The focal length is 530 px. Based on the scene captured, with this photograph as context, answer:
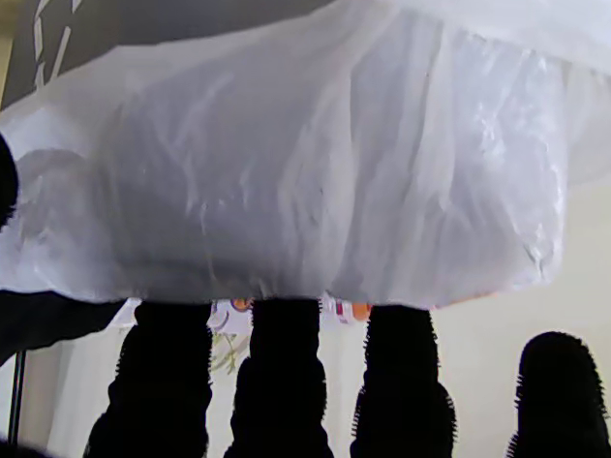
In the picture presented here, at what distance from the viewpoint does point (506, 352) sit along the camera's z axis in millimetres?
447

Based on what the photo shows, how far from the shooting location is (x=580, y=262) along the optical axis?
433mm

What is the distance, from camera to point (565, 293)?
1.425 ft

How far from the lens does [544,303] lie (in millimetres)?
441

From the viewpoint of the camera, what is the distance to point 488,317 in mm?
461

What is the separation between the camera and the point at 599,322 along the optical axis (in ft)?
1.368
